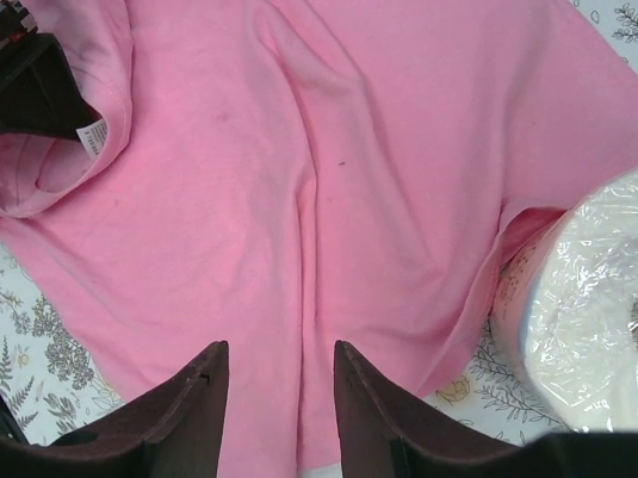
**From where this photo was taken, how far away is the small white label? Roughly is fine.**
about 316 millimeters

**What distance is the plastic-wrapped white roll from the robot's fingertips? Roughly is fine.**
about 104 millimeters

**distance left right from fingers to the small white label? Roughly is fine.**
131 millimeters left

